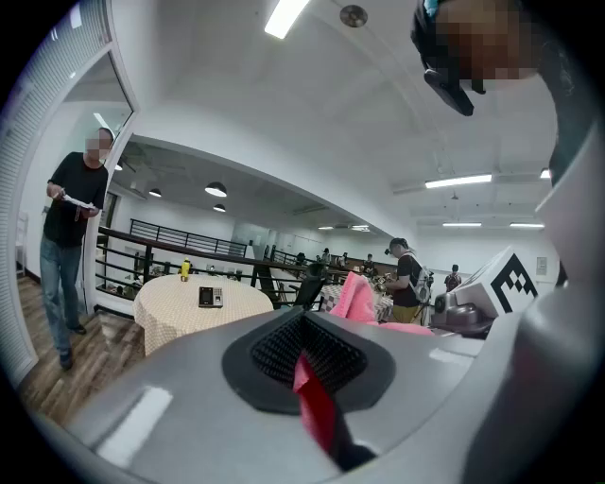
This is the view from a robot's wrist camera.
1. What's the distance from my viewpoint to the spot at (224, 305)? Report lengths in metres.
0.892 metres
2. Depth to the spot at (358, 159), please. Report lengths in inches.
125.3 inches
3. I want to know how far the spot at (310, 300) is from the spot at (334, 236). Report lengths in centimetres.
719.5 centimetres
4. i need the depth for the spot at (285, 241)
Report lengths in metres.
8.713 metres
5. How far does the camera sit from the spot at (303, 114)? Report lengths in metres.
2.306 metres
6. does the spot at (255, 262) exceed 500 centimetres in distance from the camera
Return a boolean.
False
